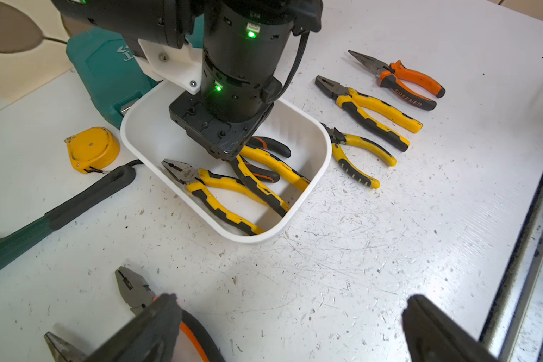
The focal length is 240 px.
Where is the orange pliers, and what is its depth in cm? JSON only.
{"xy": [391, 73], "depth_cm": 38.0}
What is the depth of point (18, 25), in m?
0.374
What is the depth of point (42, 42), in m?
0.402
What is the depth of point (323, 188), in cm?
31.7
